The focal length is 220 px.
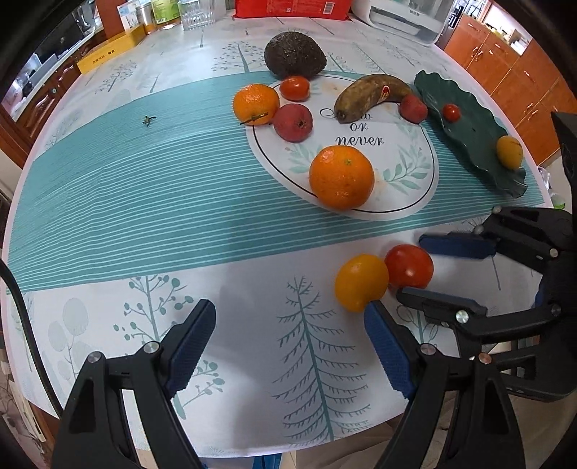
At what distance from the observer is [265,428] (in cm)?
11.1

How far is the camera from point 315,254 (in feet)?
0.487

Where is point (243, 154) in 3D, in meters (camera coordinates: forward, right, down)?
(0.168, -0.036, -0.073)

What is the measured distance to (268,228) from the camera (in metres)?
0.151

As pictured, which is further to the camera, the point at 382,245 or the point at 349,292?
the point at 382,245

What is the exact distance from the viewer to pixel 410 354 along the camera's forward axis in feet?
0.218

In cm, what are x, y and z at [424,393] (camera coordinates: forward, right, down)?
(4.8, 4.3, 4.7)

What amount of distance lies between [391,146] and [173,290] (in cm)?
22.6

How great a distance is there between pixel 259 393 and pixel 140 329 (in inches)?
3.67

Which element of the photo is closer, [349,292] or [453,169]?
[349,292]

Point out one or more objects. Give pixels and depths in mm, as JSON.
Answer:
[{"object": "big orange", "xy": [341, 177], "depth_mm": 129}]

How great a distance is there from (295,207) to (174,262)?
9.4 centimetres

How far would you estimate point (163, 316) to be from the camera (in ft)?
0.419

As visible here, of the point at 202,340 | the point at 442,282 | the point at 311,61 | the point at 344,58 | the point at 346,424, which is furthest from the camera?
the point at 344,58

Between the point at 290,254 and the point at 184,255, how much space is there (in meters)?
0.073

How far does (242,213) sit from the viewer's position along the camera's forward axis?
153 millimetres

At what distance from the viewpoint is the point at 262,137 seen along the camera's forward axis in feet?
0.574

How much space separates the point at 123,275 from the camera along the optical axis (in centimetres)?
13.2
